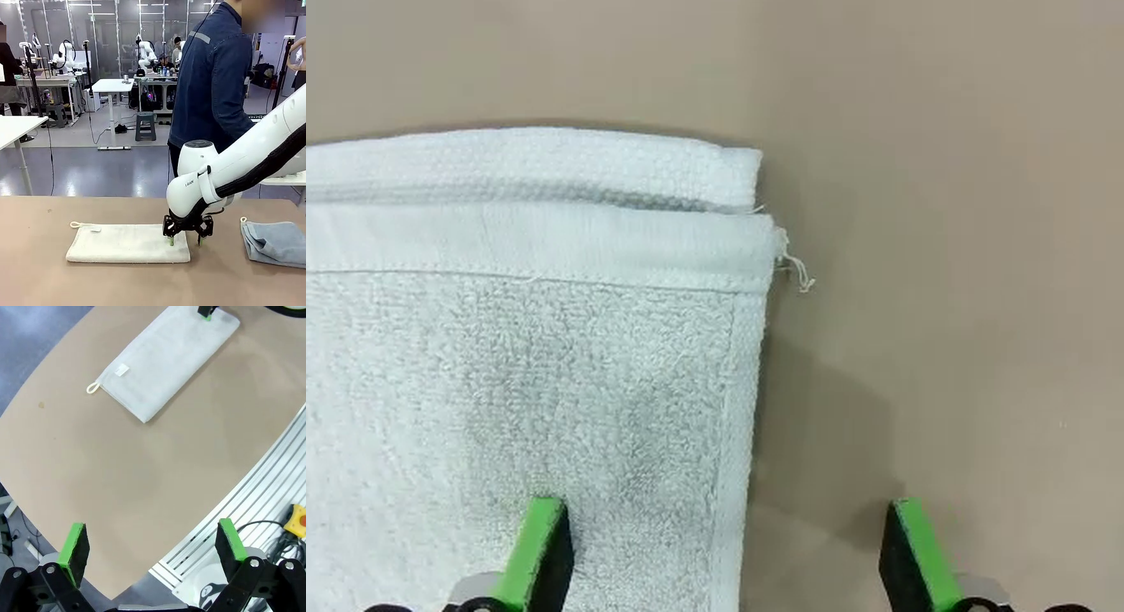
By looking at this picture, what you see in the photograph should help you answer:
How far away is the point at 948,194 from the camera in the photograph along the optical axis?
122 millimetres

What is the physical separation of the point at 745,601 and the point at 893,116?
13.3 cm

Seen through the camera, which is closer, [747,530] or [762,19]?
[762,19]

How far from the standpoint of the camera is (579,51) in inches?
4.62

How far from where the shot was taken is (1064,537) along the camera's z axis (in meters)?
0.145

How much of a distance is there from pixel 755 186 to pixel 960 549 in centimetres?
11.3

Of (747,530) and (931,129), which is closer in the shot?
(931,129)

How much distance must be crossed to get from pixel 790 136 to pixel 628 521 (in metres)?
0.100

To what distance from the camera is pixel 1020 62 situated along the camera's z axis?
0.370 feet

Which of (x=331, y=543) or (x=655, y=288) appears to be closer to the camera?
(x=655, y=288)

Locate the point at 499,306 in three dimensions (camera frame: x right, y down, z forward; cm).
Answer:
(-4.9, 0.0, 13.0)

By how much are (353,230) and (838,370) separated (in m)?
0.124

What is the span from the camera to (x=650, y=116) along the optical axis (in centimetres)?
12.1

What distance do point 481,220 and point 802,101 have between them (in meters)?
0.075

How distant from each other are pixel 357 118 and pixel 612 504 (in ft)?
0.378

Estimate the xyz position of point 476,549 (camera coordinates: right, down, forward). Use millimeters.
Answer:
(-66, 66, 145)

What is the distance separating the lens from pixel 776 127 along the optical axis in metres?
0.120

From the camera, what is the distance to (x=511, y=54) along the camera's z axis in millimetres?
118

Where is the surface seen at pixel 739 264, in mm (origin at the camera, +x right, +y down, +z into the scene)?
(5, -9, 125)

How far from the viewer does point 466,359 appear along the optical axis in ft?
0.438

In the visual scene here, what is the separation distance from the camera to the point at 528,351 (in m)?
0.132
